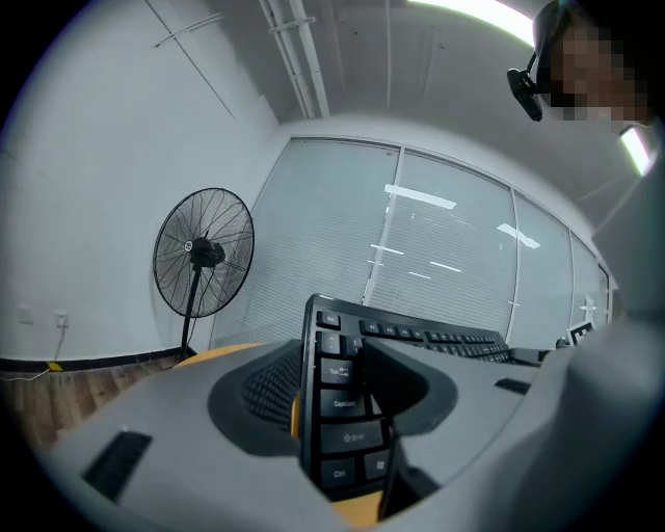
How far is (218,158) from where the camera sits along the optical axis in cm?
89.7

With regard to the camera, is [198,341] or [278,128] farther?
[278,128]

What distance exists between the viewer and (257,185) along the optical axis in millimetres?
1273

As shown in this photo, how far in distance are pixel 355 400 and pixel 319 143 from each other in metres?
1.75

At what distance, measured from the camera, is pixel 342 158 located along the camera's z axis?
47.73 inches

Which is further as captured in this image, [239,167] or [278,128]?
[278,128]

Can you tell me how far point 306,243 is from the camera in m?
1.11

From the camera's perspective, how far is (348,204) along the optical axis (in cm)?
112.1

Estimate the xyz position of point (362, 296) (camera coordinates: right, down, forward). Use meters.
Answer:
(0.181, 0.198, 0.974)

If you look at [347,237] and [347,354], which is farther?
[347,237]

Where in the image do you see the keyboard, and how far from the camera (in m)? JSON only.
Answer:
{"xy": [339, 399], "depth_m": 0.077}

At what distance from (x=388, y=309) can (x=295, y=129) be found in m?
1.97

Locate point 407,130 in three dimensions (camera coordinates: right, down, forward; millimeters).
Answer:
(715, -1307, 1149)

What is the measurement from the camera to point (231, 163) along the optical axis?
3.325 ft

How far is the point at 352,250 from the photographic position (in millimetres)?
1047

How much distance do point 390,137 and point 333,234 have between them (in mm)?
1094

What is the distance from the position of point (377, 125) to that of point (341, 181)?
80.8 cm

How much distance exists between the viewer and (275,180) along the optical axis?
4.209 ft
